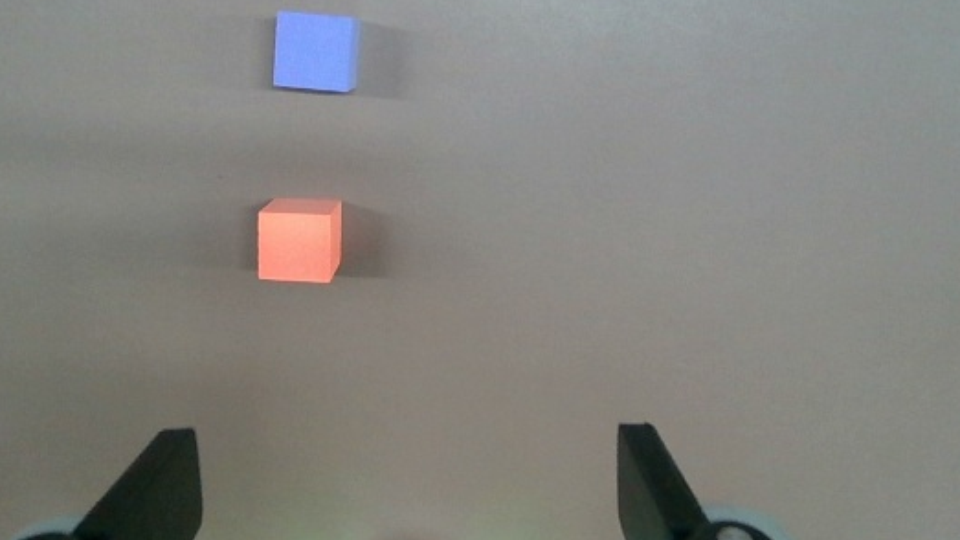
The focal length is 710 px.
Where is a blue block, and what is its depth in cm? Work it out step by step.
Position in the image: (314, 57)
Edge pixels: (276, 49), (357, 54)
Size in the image = √((357 − 276)² + (54 − 49)²) = 81 px
Actual size ≈ 6.6 cm
Depth = focal length × actual size / size in the image = 710 × 6.6 / 81 = 57.9 cm
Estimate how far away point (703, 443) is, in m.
0.708
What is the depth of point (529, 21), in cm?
62.8
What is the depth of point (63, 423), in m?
0.709
